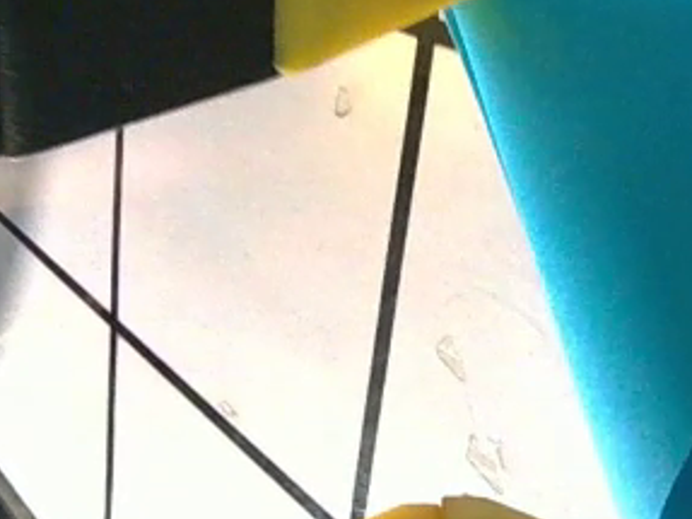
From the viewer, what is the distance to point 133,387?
254mm

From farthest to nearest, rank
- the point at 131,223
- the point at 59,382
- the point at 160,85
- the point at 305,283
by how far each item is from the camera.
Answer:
the point at 59,382
the point at 131,223
the point at 305,283
the point at 160,85

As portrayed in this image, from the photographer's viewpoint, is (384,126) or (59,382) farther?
(59,382)

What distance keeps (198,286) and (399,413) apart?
2.63 inches

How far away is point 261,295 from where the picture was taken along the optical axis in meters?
0.198

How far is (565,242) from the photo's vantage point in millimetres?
126

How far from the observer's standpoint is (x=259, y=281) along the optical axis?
198mm

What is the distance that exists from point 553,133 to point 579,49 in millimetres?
12

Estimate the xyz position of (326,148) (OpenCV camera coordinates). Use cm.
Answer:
(-0.3, -2.0, 17.2)

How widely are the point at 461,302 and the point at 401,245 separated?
16 millimetres

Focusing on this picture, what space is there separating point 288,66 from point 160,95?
0.051 feet

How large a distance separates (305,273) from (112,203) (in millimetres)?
81

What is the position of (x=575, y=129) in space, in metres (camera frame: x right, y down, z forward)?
(0.030, -0.017, 0.123)

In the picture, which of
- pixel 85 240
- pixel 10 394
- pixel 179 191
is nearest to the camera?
pixel 179 191

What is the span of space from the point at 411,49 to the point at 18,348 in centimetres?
21.3

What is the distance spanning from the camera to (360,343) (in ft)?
0.572

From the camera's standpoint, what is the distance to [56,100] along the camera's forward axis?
113mm

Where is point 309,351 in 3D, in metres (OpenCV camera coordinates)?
(-0.007, 0.018, 0.188)

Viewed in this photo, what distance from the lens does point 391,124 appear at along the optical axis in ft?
0.515

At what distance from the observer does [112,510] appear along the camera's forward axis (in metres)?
0.280

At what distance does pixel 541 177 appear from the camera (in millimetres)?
129

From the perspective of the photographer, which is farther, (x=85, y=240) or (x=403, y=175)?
(x=85, y=240)

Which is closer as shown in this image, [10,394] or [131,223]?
[131,223]
